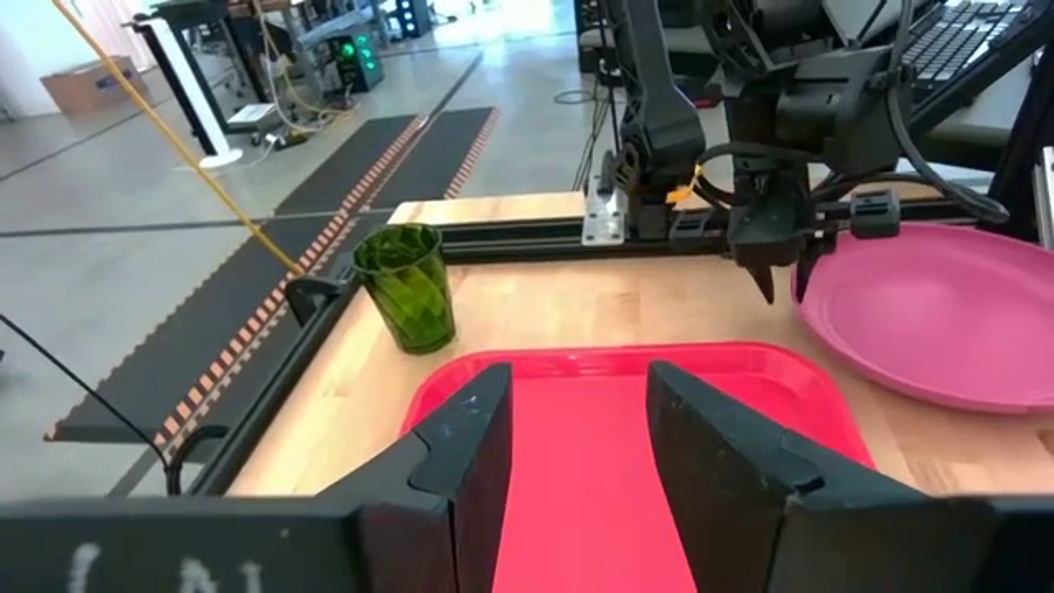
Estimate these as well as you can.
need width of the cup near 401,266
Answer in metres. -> Around 0.072 metres
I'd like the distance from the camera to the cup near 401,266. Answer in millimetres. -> Around 543 millimetres
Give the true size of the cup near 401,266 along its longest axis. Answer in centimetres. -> Around 13.0 centimetres
